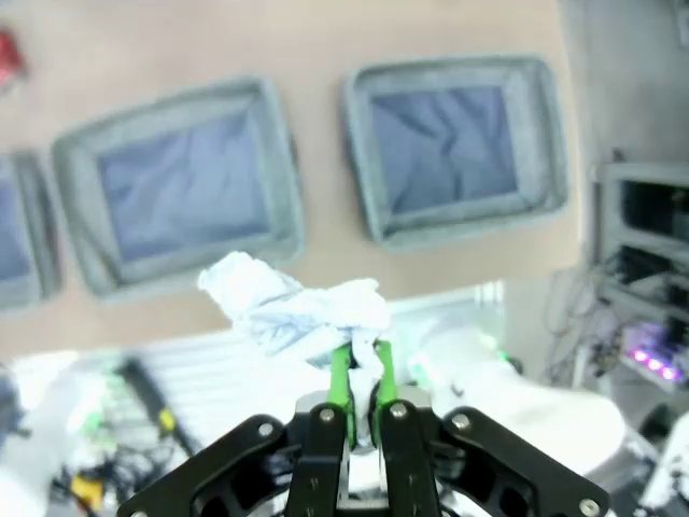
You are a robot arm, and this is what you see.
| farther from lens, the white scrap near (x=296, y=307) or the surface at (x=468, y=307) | The surface at (x=468, y=307). |
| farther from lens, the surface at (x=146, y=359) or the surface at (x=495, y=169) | The surface at (x=146, y=359). |
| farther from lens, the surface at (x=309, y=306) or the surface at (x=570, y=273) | The surface at (x=570, y=273). |
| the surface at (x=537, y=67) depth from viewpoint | 44 cm. |
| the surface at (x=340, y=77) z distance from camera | 47 cm. |
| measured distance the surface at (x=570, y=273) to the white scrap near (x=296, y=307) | 185 cm. |
